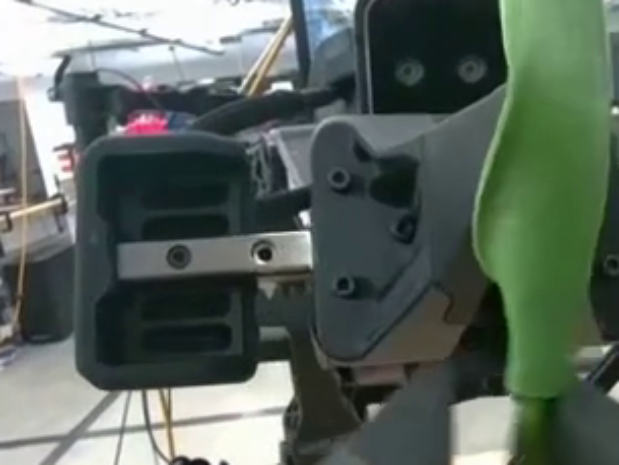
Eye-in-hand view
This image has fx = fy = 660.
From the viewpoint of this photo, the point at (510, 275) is 3.4 inches away.
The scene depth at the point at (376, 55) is 7.9 inches.
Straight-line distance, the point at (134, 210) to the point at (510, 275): 4.7 inches.
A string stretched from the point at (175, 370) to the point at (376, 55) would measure 4.2 inches.
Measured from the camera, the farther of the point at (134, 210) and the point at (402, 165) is the point at (134, 210).
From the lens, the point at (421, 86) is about 7.9 inches away.
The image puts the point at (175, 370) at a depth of 6.9 inches.
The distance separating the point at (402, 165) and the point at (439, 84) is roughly 2.1 inches.
